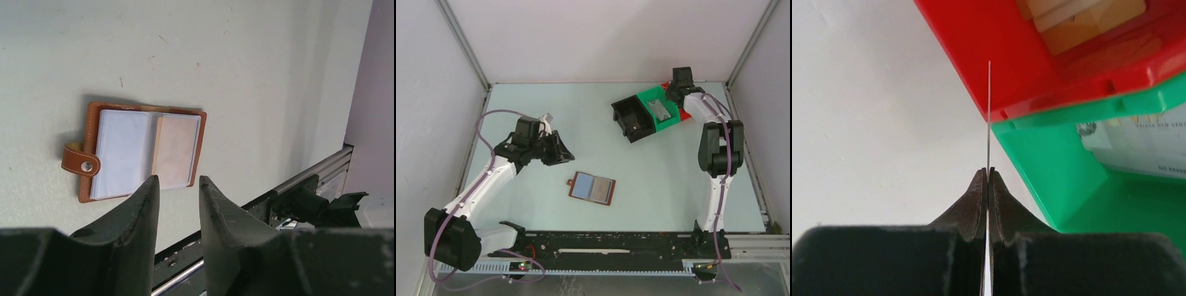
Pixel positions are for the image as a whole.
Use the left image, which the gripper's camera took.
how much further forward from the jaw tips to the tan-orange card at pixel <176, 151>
124 millimetres along the approach axis.
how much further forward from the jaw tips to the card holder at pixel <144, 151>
105 millimetres along the approach axis.
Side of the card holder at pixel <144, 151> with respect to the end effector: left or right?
Hmm, left.
